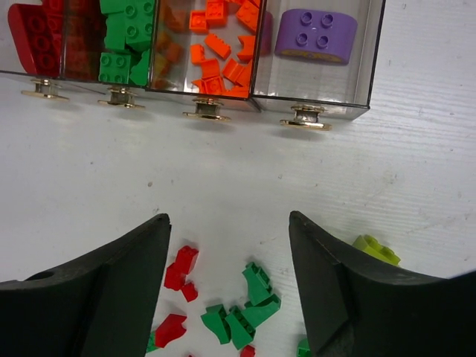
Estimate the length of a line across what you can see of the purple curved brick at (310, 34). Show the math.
Actual size ≈ 6.1 cm
Edge pixels: (279, 30), (354, 40)
Size in the image = √((354 - 279)² + (40 - 30)²) = 76 px
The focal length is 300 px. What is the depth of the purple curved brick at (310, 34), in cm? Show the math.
Distance = focal length × actual size / size in the image = 300 × 6.1 / 76 = 24.1 cm
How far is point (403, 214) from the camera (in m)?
0.24
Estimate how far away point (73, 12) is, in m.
0.24
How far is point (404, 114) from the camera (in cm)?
23.9
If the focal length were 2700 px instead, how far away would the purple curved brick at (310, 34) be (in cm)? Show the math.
Distance = focal length × actual size / size in the image = 2700 × 6.1 / 76 = 216.7 cm
